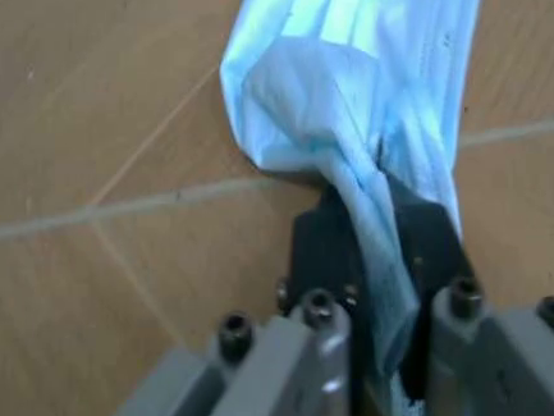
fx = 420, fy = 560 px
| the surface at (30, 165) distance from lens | 167mm |
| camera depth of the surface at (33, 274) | 148mm |
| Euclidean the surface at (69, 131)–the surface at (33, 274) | 45mm |
